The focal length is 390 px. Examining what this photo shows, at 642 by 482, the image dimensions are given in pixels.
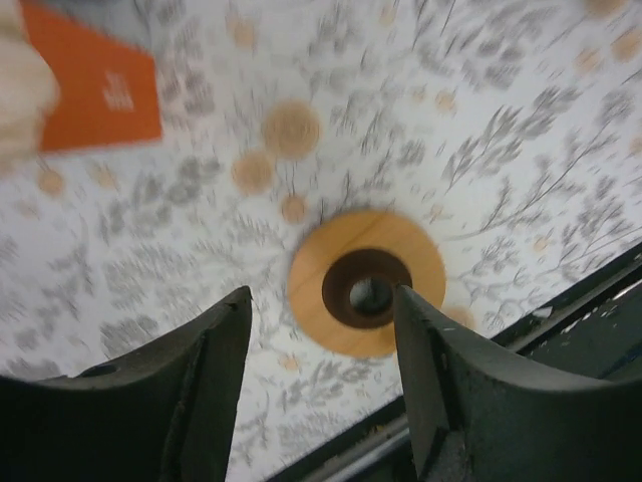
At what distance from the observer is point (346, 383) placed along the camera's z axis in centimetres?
33.8

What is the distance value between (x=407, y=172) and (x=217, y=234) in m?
0.147

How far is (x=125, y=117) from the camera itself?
0.212 metres

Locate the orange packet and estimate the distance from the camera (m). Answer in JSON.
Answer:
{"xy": [94, 90], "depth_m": 0.178}

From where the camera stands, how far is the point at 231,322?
0.113m

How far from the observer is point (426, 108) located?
27.0 cm

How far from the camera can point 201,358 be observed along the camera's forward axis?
0.086m

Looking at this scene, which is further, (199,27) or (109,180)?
(109,180)

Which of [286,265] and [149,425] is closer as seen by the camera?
[149,425]

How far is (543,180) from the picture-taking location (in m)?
0.289

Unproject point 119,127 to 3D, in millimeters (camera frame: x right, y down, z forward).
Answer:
(-109, -60, 205)

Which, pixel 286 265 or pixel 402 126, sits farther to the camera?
pixel 286 265

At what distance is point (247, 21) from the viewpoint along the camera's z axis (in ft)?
0.817

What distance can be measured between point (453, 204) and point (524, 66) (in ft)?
0.337

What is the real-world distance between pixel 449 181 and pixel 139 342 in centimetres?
27.5

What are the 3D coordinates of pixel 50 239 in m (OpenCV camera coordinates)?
(-0.205, -0.002, 0.289)

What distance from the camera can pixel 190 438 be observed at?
0.080 meters

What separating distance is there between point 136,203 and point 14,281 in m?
0.119
